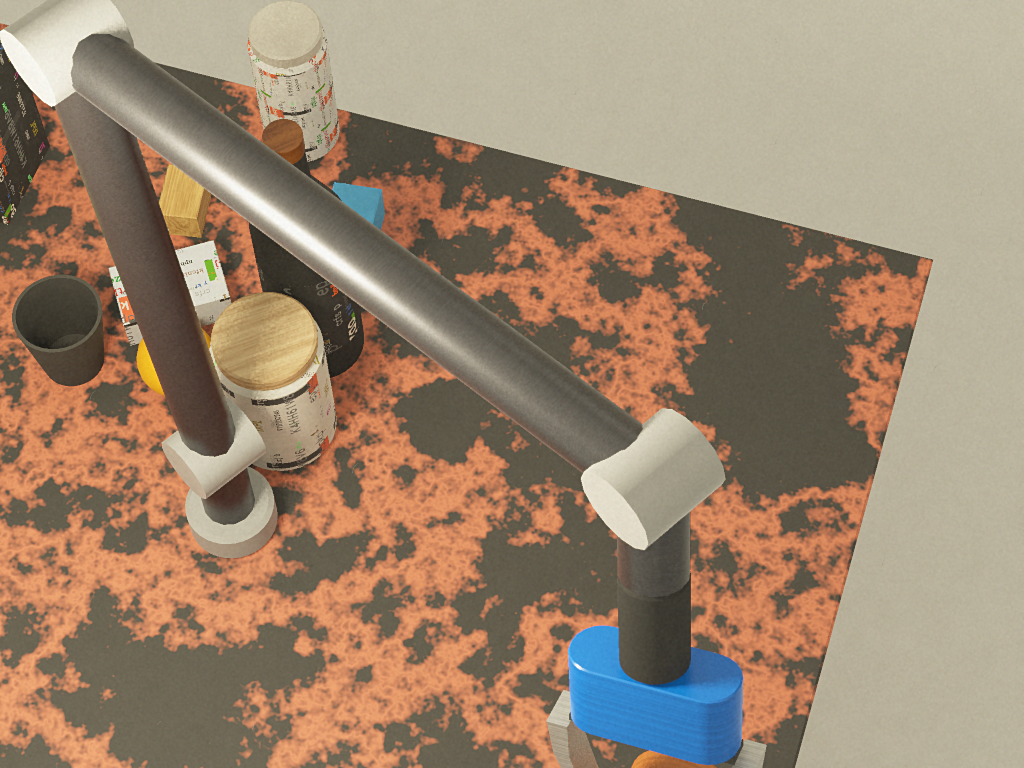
Judging by eye, the spot at 213,290 is 199 cm from the camera.
In this image, the depth of the block at 183,203 is roughly 203 cm.
The camera is separated from the cup at 62,328 by 200 cm.
Looking through the camera, the jar at 276,376 is about 182 cm away.
Seen from the camera, the spot at 209,169 lies at a depth of 137 cm.
The 3D distance between the cup at 62,328 and the spot at 260,394 comes to 25 cm.
